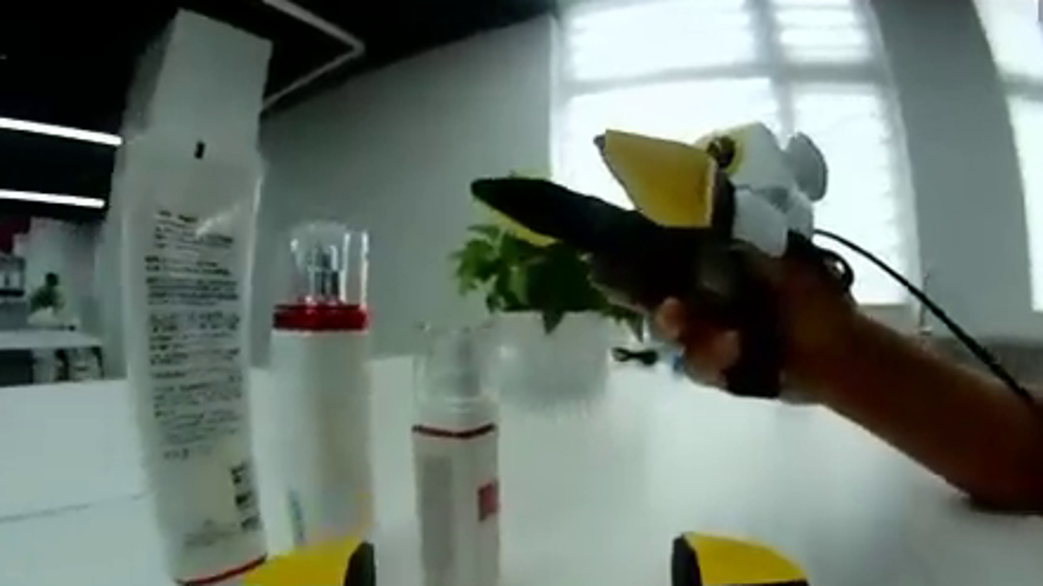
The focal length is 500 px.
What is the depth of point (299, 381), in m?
0.203
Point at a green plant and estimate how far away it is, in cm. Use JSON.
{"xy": [521, 275], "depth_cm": 79.4}
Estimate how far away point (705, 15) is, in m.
2.105
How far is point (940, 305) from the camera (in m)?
1.576
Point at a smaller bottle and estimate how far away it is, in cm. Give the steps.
Pixel: (457, 492)
Edge pixels: (415, 469), (497, 469)
Size in the image = 497 - 415 = 82 px
Physical size ≈ 3.2 cm
Distance = focal length * physical size / size in the image = 500 * 3.2 / 82 = 19.5 cm
